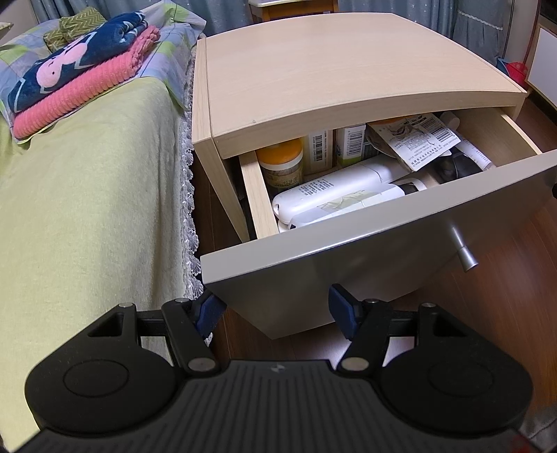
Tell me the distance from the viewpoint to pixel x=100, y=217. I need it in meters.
about 0.264 m
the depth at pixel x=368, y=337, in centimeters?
about 7.6 cm
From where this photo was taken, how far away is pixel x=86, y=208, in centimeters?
about 26.1 cm
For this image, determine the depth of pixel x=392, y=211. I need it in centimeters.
about 10.9 cm
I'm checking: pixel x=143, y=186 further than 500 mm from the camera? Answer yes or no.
no
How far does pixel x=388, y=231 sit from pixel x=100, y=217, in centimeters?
about 30.8 cm
